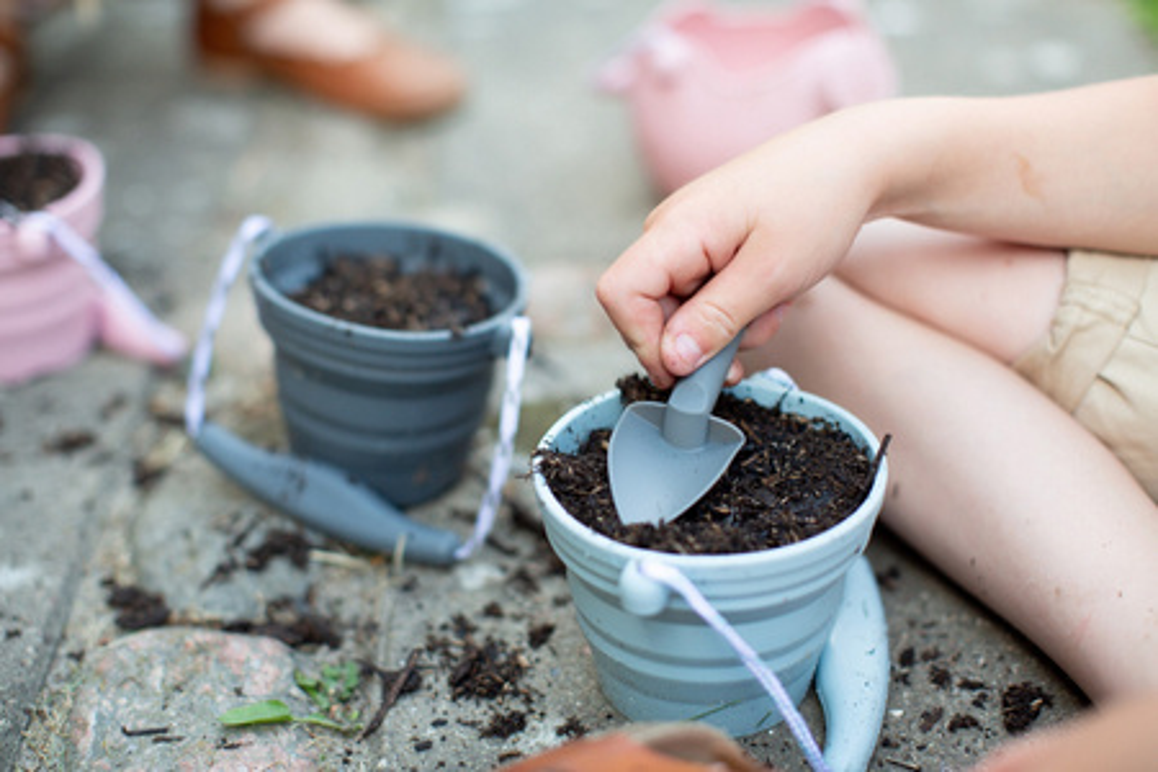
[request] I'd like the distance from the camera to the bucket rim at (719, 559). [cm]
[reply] 64.2
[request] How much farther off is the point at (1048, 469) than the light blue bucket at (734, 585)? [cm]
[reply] 9.8
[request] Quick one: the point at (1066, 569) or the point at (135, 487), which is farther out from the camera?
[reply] point at (135, 487)
